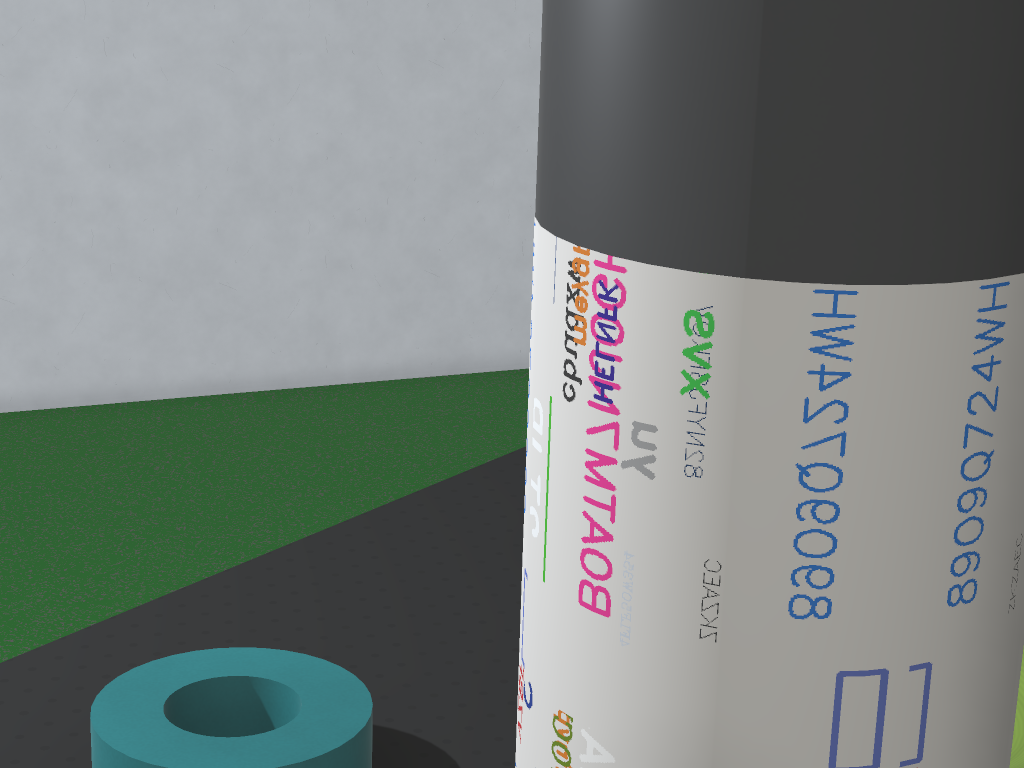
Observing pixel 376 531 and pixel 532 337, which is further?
pixel 376 531

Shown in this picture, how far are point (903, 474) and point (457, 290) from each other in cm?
280.2

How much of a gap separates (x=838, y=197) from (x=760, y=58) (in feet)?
0.07

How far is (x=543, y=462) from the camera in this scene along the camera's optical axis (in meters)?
0.31

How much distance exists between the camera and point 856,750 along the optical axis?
297 millimetres

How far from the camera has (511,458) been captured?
67.8cm

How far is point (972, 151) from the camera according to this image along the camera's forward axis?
10.75 inches

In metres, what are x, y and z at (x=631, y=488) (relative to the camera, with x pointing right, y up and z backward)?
(0.019, -0.016, -0.294)

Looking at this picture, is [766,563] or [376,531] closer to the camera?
[766,563]

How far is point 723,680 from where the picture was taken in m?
0.29

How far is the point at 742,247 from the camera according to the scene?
27.6 cm

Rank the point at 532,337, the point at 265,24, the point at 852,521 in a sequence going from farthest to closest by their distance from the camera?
the point at 265,24
the point at 532,337
the point at 852,521

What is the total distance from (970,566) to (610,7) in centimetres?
10.3

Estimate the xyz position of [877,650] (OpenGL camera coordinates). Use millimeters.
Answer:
(56, -41, -292)

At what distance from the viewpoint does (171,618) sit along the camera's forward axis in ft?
1.75

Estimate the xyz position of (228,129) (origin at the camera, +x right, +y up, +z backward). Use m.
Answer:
(-0.428, 0.385, -2.859)

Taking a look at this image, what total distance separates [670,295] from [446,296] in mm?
2797

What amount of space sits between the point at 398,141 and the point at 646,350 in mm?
2715

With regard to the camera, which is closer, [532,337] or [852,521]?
[852,521]

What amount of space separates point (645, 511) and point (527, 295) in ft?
9.32

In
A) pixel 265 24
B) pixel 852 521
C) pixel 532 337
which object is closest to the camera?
pixel 852 521

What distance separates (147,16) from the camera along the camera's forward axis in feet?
9.08

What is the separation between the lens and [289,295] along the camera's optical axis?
296.9cm
